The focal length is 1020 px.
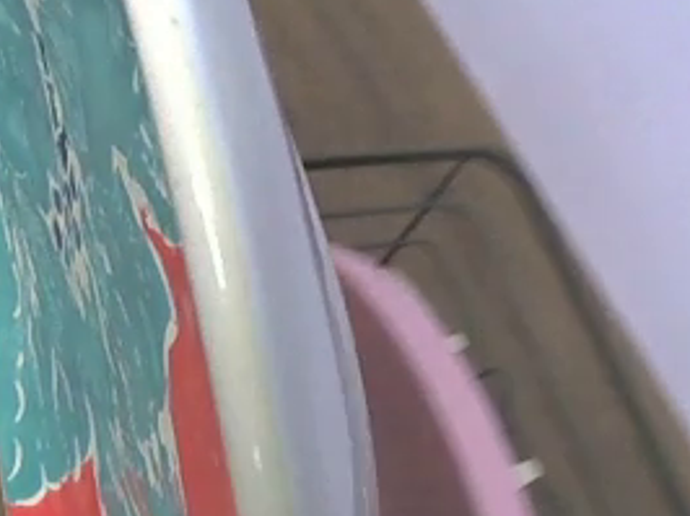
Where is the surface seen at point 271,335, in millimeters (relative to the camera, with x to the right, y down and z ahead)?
(-5, 5, 68)

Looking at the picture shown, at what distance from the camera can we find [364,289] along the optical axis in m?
0.31

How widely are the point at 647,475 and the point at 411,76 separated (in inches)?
11.42

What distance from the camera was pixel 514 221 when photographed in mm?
644

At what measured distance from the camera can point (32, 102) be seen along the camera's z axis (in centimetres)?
17.2

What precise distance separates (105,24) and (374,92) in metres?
0.51

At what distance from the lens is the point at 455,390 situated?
0.998 feet

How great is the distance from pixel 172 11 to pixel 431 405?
0.797ft

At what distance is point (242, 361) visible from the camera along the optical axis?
6.7 cm

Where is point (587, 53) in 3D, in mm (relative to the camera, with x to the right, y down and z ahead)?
(146, -123, 620)

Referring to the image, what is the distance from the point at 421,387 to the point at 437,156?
0.34m

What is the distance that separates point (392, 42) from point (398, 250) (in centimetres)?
17.0

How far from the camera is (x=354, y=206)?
23.04 inches

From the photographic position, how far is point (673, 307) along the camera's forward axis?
0.61m

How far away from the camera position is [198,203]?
6.7cm

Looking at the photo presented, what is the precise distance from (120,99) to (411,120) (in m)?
0.51

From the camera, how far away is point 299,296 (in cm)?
7.1

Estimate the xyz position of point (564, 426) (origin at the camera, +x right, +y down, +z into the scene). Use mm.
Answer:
(125, 97, 576)
